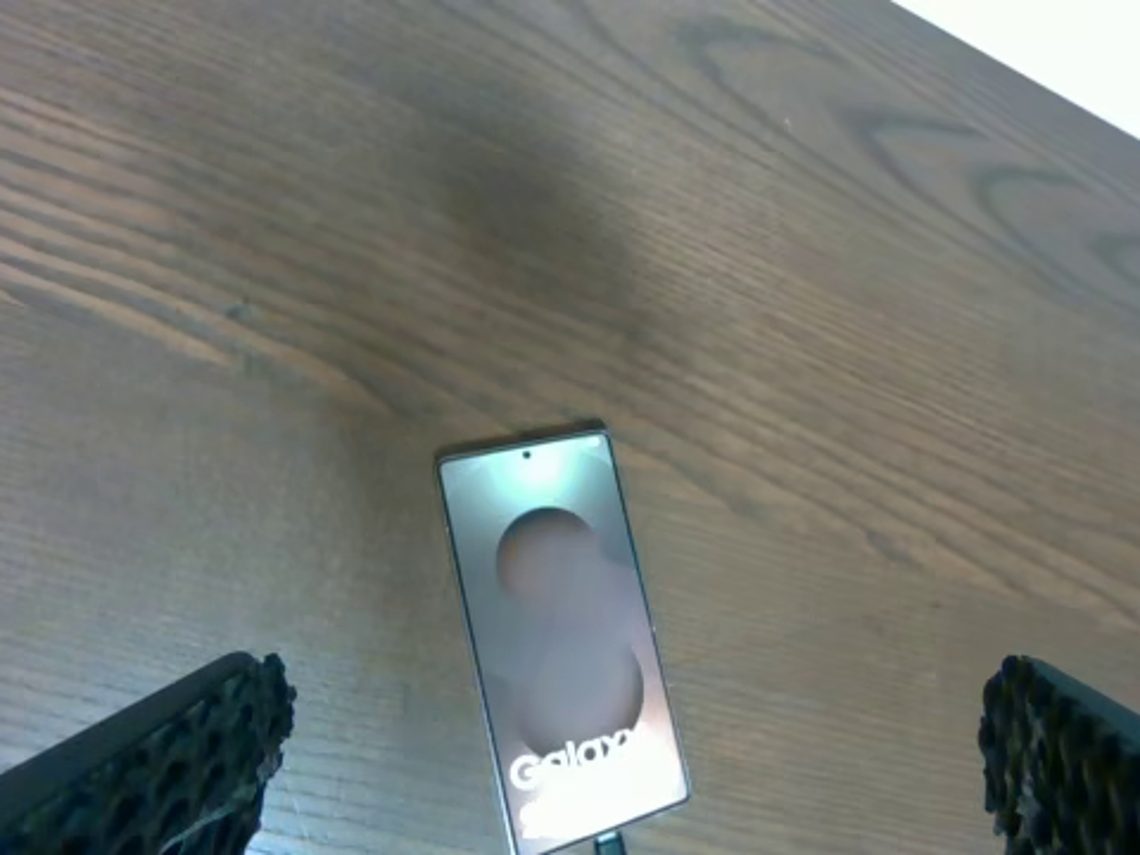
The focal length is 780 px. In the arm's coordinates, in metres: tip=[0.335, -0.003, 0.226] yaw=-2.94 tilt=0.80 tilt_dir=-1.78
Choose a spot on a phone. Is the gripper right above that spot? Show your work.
Phone: pixel (592, 773)
Where the gripper would land: (411, 652)
Gap right in the picture ≈ 0.074 m
Gap up in the picture ≈ -0.048 m
Picture right, in the arm's axes = (cos(yaw), sin(yaw)) = (cos(-2.94), sin(-2.94)) = (-0.980, -0.200)
Picture up, in the arm's axes = (-sin(yaw), cos(yaw)) = (0.200, -0.980)
Move = gap right × picture right + gap up × picture up = 0.074 × (-0.980, -0.200) + (-0.048) × (0.200, -0.980) = (-0.082, 0.032) m
New position = tip + move = (0.335, -0.003) + (-0.082, 0.032) = (0.253, 0.029) m
Distance to move = √((-0.082)² + 0.032²) = 0.088 m
Lined up (within 0.02 m)? 0.088 ≥ 0.02, so no
